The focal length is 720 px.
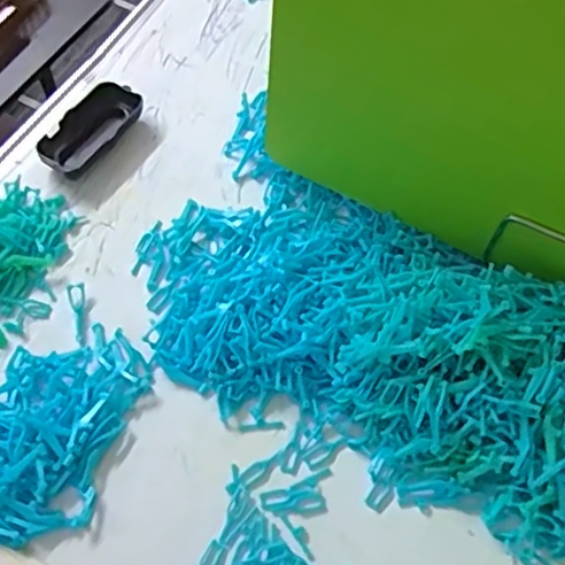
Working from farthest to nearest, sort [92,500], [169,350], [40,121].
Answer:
[40,121] → [169,350] → [92,500]

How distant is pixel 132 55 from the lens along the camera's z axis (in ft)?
2.397

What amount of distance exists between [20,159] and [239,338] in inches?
10.87

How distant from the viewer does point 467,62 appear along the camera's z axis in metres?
0.585

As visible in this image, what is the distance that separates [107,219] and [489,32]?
14.00 inches

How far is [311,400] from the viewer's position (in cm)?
55.4

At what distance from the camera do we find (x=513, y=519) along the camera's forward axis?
20.30 inches

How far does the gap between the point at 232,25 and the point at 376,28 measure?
0.825 feet

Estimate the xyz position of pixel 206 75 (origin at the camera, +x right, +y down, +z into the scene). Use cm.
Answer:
(-7.9, -21.2, 72.8)

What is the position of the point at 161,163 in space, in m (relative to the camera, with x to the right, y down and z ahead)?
(-0.114, -0.112, 0.666)

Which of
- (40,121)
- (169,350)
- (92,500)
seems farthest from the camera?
(40,121)

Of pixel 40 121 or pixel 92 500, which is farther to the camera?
pixel 40 121

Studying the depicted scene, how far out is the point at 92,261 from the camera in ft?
2.001

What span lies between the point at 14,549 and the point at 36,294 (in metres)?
0.205

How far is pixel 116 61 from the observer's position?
0.725m

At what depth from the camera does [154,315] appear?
1.919 ft

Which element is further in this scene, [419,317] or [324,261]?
[324,261]

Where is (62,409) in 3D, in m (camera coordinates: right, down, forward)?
(-0.165, 0.095, 0.528)

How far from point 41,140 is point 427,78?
1.135ft

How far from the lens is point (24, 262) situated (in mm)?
592

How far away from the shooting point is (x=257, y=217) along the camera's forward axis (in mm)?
631

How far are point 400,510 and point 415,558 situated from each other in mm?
33

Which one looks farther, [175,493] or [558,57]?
[558,57]
